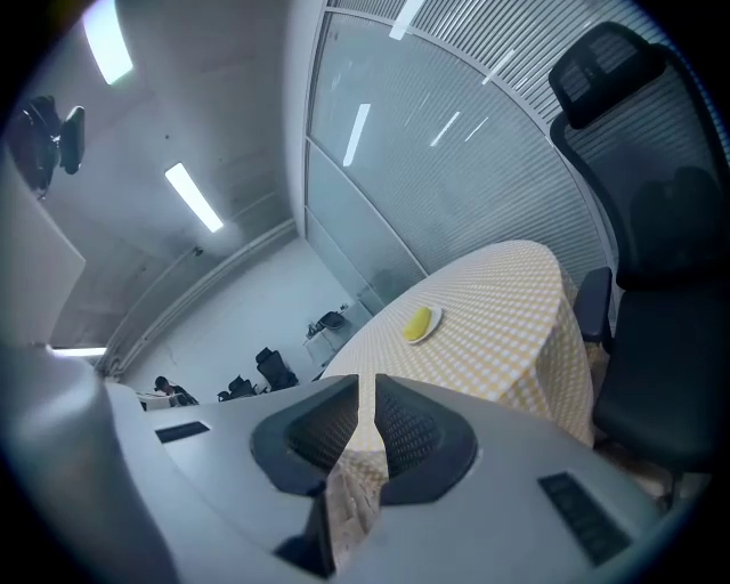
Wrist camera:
[INFO] more remote of the point at (237, 220) and the point at (465, 307): the point at (237, 220)
[INFO] more remote of the point at (361, 314) and the point at (505, 256): the point at (361, 314)
[INFO] more remote of the point at (326, 346) and the point at (511, 404): the point at (326, 346)
[INFO] measured depth of the point at (249, 274): 3.08 m
